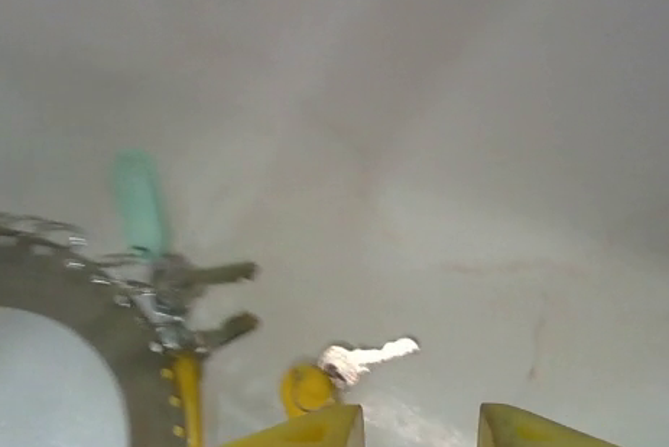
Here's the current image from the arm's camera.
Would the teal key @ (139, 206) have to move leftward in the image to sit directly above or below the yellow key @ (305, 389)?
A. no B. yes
A
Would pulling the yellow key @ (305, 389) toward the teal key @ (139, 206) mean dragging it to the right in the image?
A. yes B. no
B
